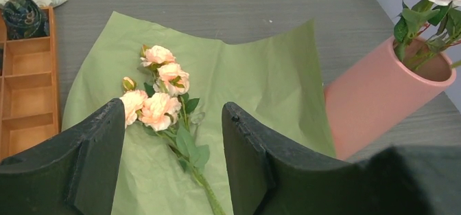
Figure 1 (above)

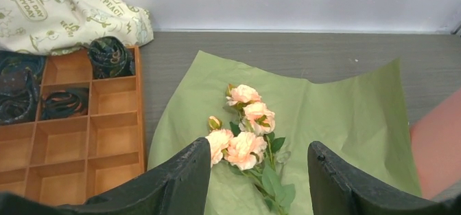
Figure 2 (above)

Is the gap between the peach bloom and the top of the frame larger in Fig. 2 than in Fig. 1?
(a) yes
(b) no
a
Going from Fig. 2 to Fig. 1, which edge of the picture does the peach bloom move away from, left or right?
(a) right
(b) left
a
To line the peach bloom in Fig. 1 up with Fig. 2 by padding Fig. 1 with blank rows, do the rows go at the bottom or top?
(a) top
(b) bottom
a
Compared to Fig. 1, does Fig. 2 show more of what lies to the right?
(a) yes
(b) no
b
